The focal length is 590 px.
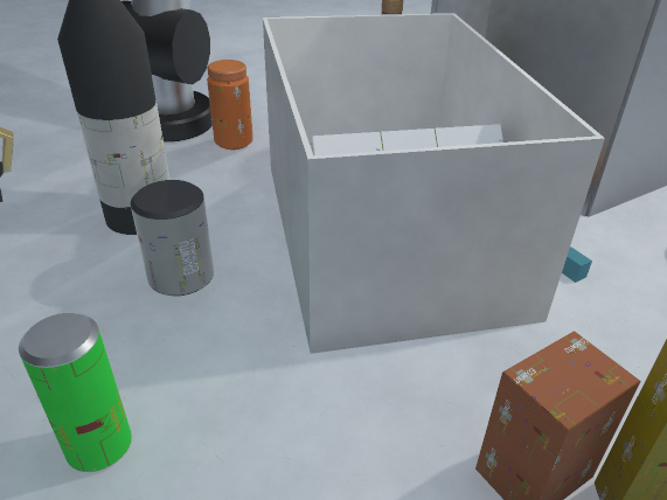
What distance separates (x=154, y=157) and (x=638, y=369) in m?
0.58

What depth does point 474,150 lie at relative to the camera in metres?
0.49

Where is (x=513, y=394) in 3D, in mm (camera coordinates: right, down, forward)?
(129, 103, 418)

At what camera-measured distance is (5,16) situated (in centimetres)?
145.9

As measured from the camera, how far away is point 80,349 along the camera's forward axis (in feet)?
1.38

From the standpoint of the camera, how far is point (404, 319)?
59.4cm

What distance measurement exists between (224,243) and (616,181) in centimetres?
52.9

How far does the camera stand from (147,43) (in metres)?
0.88

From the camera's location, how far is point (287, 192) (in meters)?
0.66

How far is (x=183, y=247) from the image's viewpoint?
2.047ft

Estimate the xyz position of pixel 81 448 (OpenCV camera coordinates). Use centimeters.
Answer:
(-19.5, 15.4, 46.6)

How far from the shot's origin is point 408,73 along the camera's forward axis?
0.84m

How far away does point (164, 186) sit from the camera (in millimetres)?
639

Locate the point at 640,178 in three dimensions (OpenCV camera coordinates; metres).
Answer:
(0.436, -0.102, 0.823)
